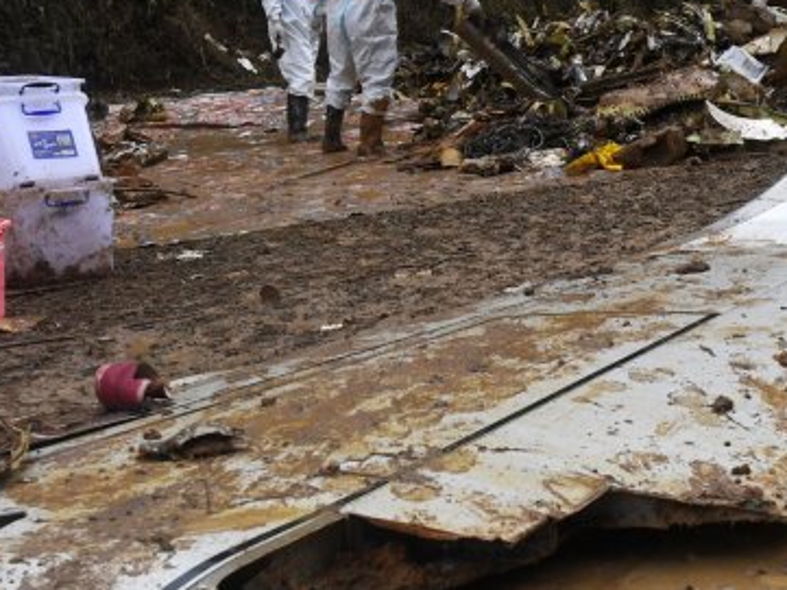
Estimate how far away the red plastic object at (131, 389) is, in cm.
281.1
